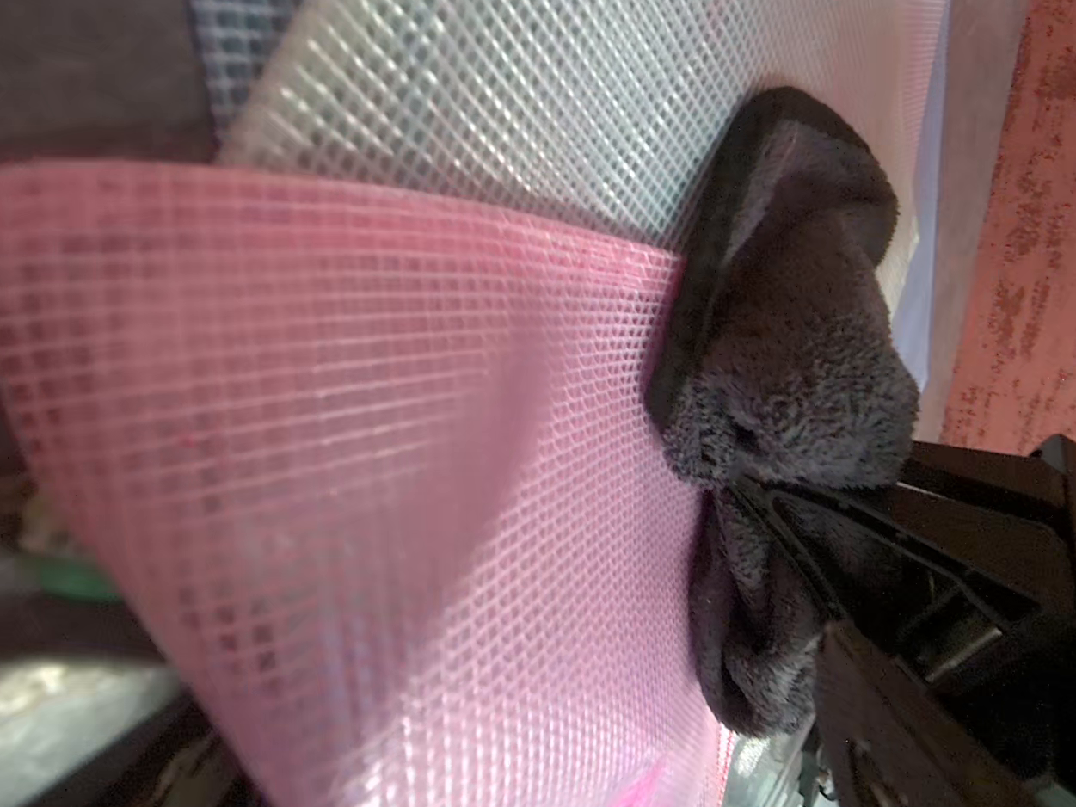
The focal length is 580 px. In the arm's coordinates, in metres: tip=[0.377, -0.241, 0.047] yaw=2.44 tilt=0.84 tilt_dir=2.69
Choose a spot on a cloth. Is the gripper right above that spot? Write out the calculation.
Cloth: pixel (785, 350)
Where the gripper would land: (459, 575)
Gap right in the image ≈ 0.076 m
Gap up in the image ≈ 0.031 m
Image right, in the arm's axes = (cos(yaw), sin(yaw)) = (cos(2.44), sin(2.44)) = (-0.764, 0.645)
Image up, in the arm's axes = (-sin(yaw), cos(yaw)) = (-0.645, -0.764)
Move = gap right × image right + gap up × image up = 0.076 × (-0.764, 0.645) + 0.031 × (-0.645, -0.764) = (-0.078, 0.025) m
Target = tip + move = (0.377, -0.241) + (-0.078, 0.025) = (0.299, -0.216) m
Distance to move = √((-0.078)² + 0.025²) = 0.082 m
Lined up (within 0.02 m)? 0.082 ≥ 0.02, so no
